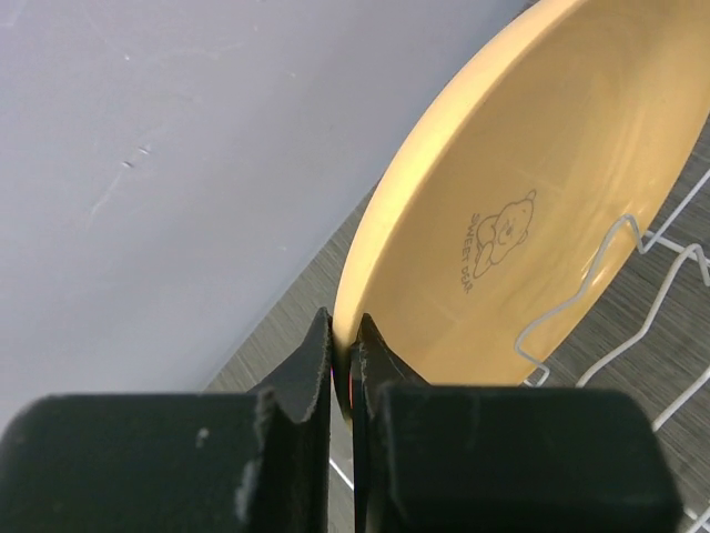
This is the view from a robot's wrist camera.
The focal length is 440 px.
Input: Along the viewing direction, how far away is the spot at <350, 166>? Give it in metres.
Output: Somewhere near 0.383 metres.
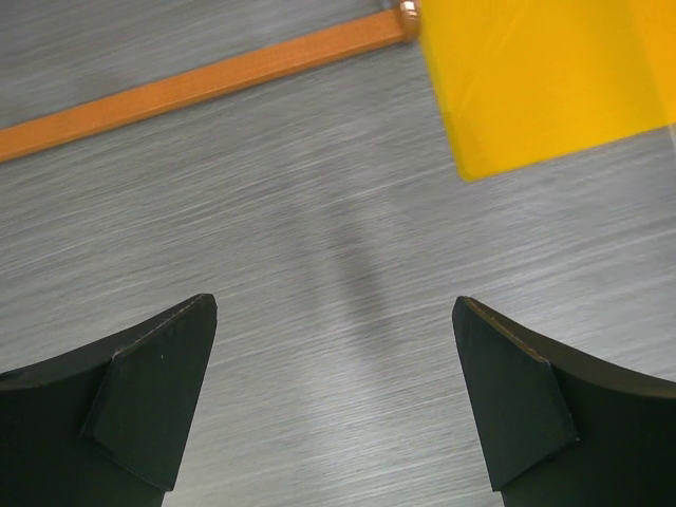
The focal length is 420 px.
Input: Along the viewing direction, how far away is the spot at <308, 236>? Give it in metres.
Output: Somewhere near 0.298 metres.
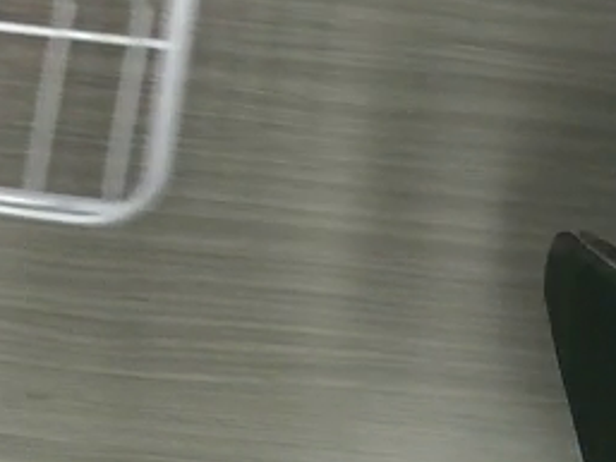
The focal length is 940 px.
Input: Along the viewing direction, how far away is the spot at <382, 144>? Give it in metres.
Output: Somewhere near 0.367 metres.
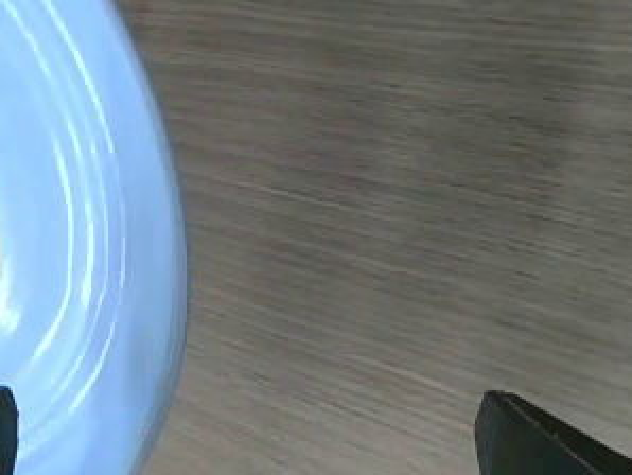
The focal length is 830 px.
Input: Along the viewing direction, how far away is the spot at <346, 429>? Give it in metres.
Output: Somewhere near 0.304 metres.
